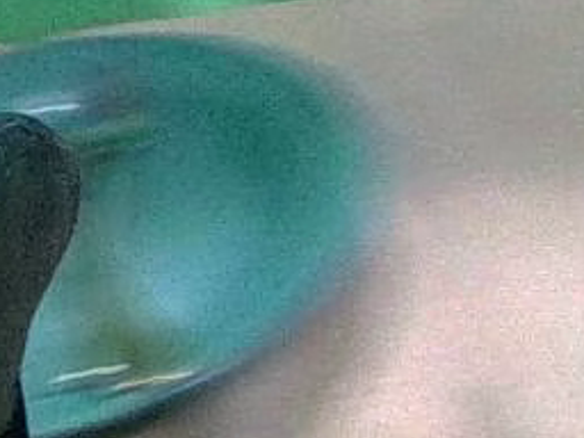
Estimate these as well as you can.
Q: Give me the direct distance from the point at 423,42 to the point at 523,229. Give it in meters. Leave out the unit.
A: 0.157
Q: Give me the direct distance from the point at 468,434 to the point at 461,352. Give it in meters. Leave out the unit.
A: 0.030
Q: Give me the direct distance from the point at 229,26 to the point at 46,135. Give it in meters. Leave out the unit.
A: 0.412
